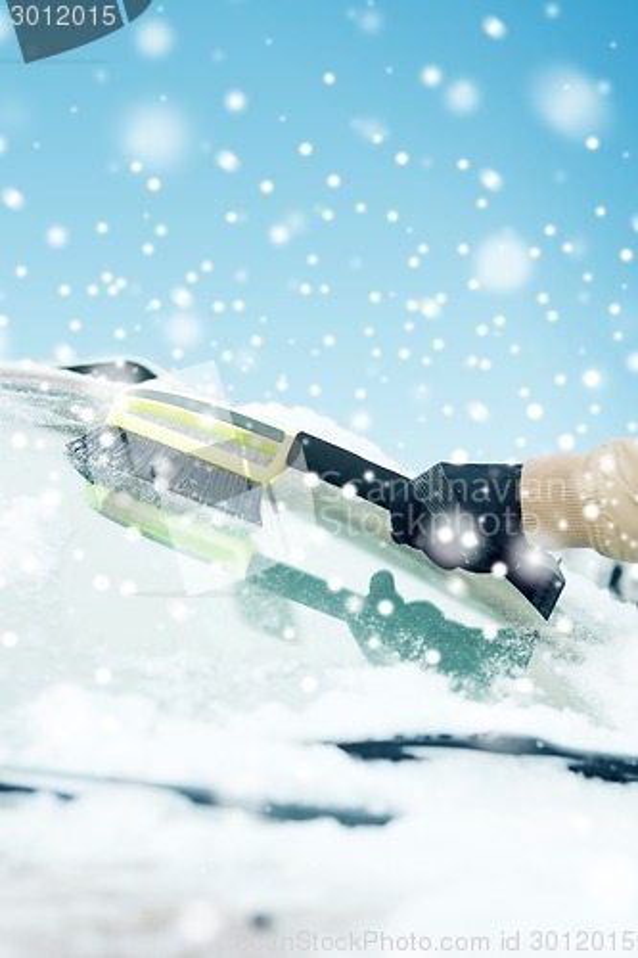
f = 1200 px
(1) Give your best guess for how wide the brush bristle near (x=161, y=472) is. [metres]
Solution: Just about 0.047 metres.
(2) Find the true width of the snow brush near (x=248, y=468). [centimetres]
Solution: It measures about 8.1 centimetres.
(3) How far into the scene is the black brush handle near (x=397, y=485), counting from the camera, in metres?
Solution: 0.926 metres, roughly.
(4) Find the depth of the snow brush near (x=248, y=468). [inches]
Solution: Roughly 39.6 inches from the viewpoint.
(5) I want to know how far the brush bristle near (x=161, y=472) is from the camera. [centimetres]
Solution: Somewhere near 102.1 centimetres.
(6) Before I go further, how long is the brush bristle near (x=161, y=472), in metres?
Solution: Roughly 0.170 metres at its longest.
